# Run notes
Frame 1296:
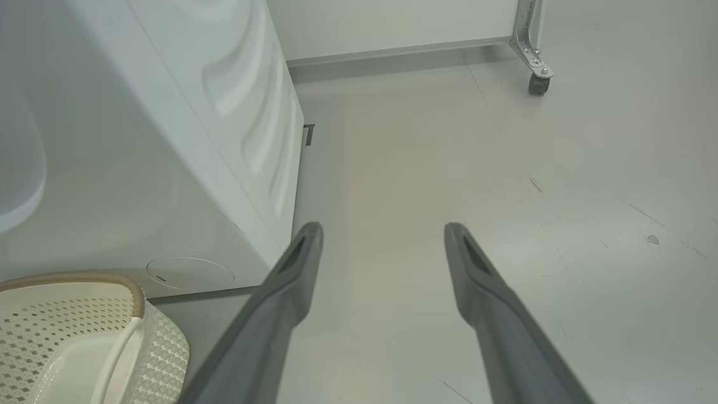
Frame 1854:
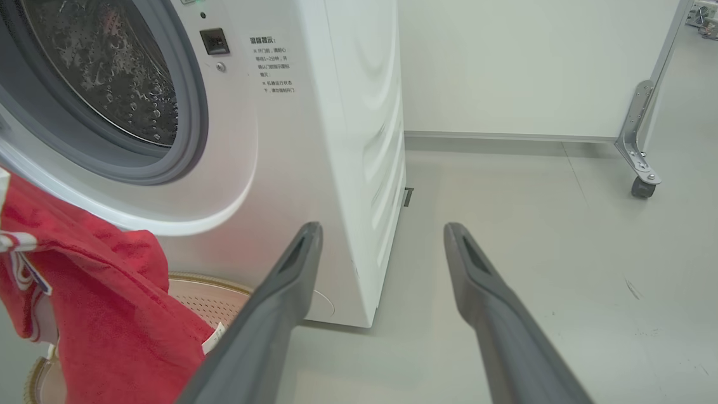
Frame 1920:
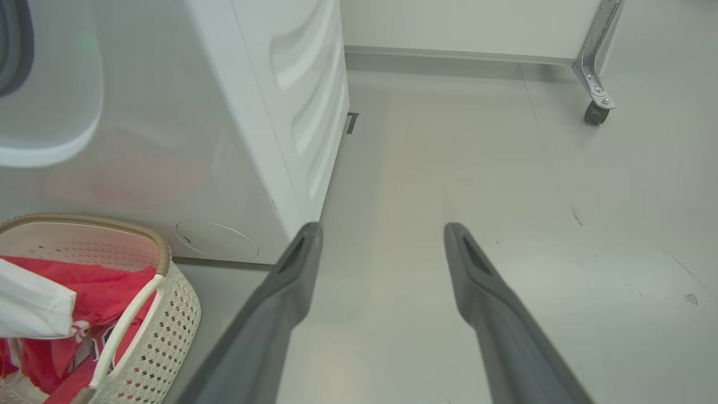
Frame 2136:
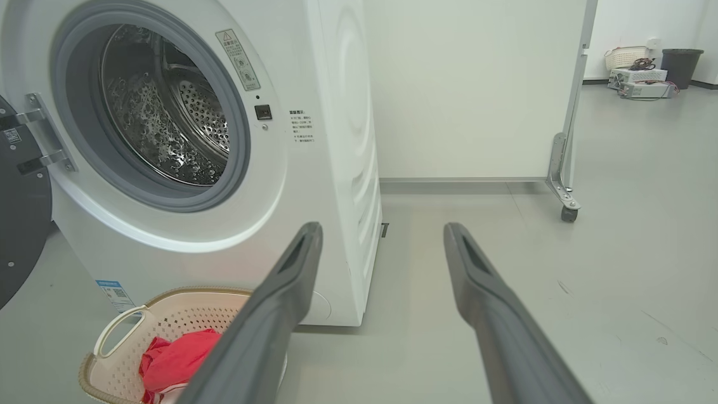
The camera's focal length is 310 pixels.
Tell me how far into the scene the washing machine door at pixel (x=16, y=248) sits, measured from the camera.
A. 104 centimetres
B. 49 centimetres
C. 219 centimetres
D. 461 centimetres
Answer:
B
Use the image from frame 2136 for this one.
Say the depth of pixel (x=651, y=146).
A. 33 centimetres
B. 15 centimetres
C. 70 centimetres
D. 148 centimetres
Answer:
D
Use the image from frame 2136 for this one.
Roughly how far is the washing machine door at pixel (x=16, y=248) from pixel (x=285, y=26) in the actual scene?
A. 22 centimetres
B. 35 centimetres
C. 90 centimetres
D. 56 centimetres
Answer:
D
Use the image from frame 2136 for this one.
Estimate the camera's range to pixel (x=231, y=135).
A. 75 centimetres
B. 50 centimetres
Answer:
B
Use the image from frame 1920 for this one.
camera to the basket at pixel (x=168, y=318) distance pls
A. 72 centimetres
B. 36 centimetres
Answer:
B
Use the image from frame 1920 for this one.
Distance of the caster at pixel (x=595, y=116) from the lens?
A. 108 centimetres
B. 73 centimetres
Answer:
B
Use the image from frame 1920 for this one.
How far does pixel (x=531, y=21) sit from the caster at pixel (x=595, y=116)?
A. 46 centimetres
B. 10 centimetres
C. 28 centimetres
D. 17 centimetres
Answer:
C
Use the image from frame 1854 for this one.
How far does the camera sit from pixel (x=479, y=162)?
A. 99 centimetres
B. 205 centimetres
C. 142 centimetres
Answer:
A
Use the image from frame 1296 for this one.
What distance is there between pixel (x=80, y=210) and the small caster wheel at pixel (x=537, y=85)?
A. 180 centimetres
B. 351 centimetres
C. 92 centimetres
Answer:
C
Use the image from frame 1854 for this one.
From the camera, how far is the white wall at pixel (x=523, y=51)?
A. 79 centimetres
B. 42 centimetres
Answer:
A
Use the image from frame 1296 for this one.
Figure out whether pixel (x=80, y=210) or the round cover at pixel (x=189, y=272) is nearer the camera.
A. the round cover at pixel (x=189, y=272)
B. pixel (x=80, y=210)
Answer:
B
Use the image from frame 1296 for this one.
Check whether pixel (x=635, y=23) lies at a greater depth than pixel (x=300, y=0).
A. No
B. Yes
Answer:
B
